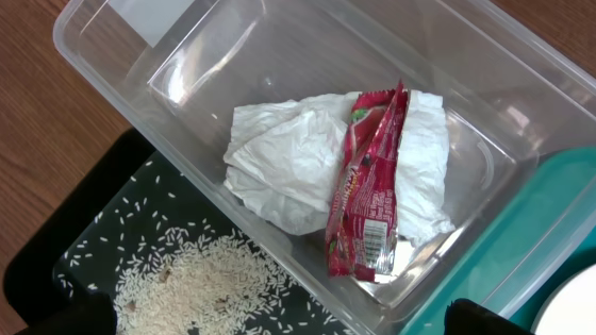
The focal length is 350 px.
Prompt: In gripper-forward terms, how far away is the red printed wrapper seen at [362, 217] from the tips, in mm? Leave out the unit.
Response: 137

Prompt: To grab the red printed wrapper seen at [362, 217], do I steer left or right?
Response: right

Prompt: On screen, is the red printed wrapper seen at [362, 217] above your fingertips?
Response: yes

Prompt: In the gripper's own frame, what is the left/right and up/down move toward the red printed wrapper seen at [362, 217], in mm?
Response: right 56, down 50

